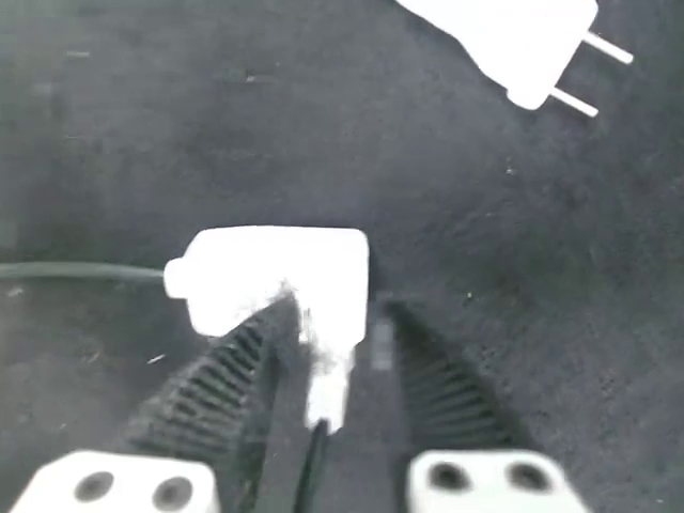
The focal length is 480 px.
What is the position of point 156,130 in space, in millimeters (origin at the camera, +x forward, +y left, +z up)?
(130, 48, 32)

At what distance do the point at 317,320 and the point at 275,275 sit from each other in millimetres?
18

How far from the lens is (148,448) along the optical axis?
7.9cm

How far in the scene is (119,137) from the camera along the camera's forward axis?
131mm

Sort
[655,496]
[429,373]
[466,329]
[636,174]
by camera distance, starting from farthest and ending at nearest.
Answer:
1. [655,496]
2. [466,329]
3. [636,174]
4. [429,373]

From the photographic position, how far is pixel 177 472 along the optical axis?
0.236 feet

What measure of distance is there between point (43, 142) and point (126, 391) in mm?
88

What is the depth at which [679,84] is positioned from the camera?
118 millimetres

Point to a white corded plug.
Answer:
[327,373]

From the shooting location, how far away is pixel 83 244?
14.6cm

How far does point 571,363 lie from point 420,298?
0.054m

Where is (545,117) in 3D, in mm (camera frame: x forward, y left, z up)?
(123, -53, 33)

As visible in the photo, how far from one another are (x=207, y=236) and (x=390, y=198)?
54mm

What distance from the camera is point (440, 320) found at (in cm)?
15.2

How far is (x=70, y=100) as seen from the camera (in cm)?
12.7

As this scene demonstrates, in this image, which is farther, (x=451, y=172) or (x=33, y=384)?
(x=33, y=384)

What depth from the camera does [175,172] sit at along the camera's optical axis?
13.5cm

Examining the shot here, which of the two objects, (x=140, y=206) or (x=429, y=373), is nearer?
(x=429, y=373)
